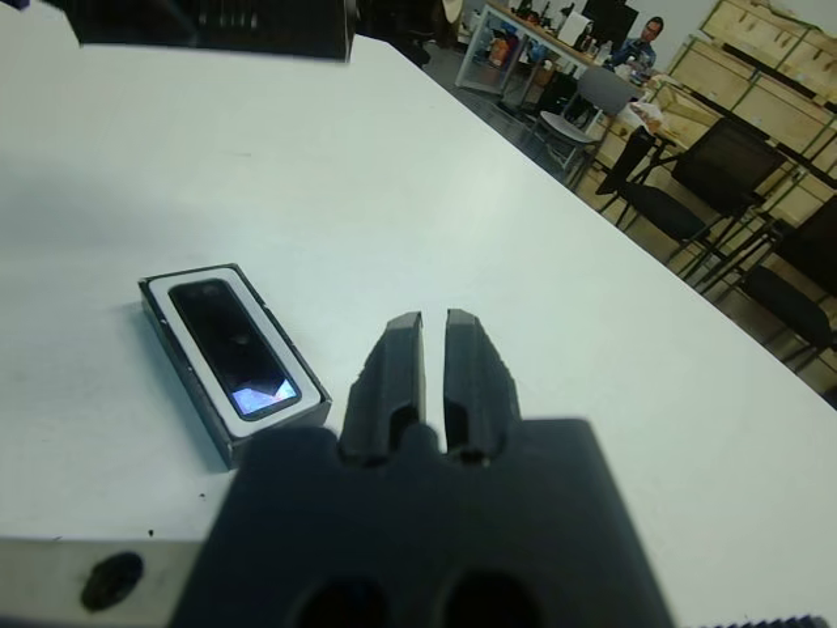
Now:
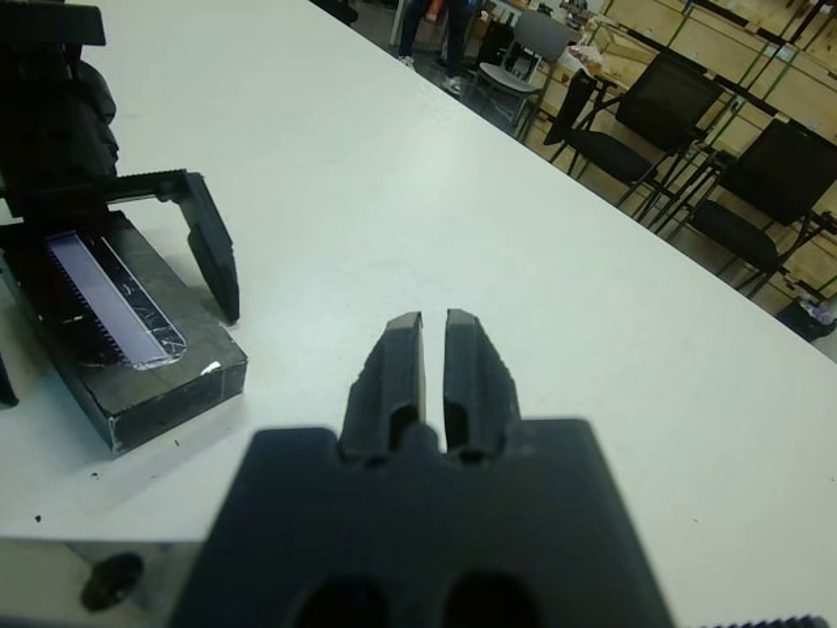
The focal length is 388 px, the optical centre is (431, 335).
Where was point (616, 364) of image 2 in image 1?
[673, 441]
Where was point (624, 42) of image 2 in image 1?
[686, 103]
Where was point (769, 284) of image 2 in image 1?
[819, 360]
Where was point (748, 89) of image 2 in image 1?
[812, 161]
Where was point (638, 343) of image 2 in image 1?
[696, 421]
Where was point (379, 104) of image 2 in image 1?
[456, 155]
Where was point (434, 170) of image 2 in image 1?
[504, 225]
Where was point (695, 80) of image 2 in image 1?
[756, 146]
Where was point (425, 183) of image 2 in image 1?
[495, 237]
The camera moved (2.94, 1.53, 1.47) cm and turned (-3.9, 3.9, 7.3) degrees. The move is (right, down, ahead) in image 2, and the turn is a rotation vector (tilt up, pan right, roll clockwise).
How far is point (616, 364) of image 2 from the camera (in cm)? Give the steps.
In image 1: (673, 441)
Lens distortion: small
With the camera's turn undone = (673, 441) rotated by (3.9, -3.9, -7.3) degrees = (644, 381)
Disparity in x = 644 - 616 = 28 px
Pixels from centre = 644 - 431 = 213 px
Depth = (focal length × move right - pixels from centre × move ahead) / disparity = (388 × 2.94 - 213 × 1.47) / 28 = (1140.72 - 313.11) / 28 = 827.61 / 28 = 29.6 cm
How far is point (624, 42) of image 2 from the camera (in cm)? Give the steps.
In image 1: (686, 103)
Lens distortion: small
With the camera's turn undone = (686, 103) rotated by (3.9, -3.9, -7.3) degrees = (628, 46)
Disparity in x = 628 - 624 = 4 px, too small to triangulate
Estimated depth ≈ 231.3 cm
